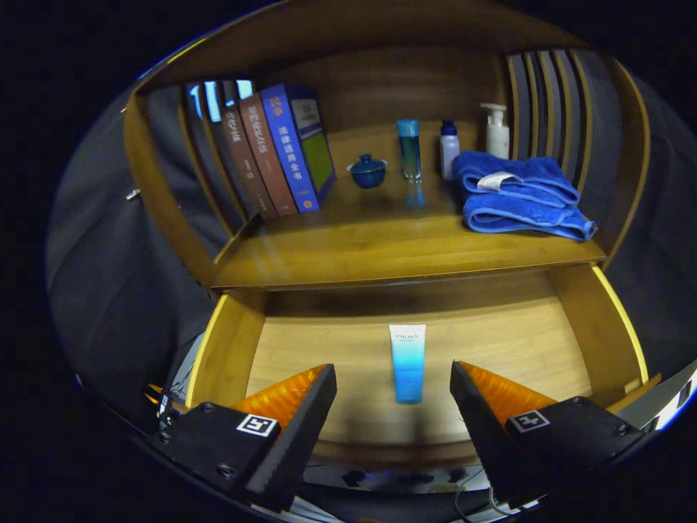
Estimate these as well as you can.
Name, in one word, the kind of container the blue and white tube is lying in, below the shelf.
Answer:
Drawer
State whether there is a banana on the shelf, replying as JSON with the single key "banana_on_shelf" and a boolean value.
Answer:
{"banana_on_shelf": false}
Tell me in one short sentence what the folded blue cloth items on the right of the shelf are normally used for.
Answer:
They are normally used for drying or wiping things.
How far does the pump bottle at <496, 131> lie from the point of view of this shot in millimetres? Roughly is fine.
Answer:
About 300 mm
